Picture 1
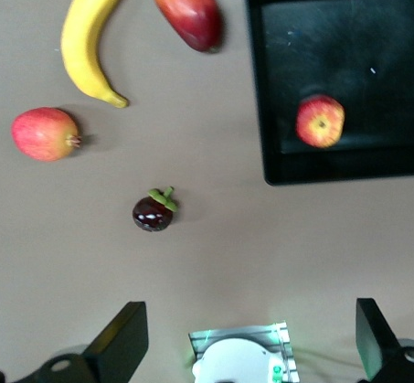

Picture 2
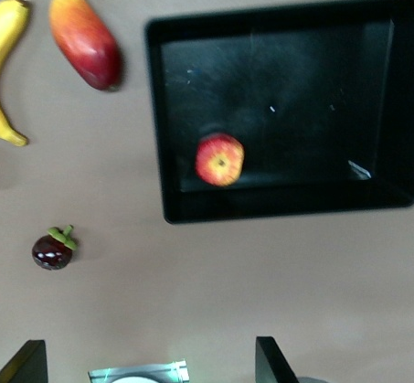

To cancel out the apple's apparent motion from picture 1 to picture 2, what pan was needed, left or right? left
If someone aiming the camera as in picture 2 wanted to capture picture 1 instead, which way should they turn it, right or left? left
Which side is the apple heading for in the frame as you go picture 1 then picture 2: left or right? left
